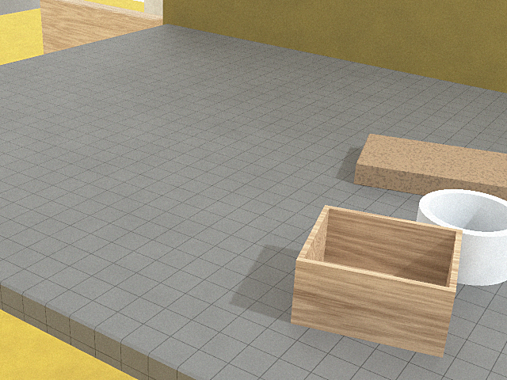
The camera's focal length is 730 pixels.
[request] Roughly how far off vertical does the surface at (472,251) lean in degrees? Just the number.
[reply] 0
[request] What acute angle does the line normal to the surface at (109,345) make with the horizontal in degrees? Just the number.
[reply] 0
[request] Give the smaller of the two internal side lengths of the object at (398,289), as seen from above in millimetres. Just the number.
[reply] 90
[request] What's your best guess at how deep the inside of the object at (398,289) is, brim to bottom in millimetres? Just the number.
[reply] 52
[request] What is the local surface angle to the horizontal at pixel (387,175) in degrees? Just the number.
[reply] 90
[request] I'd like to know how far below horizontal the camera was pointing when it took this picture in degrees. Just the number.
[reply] 25
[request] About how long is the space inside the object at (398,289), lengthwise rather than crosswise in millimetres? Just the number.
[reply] 106
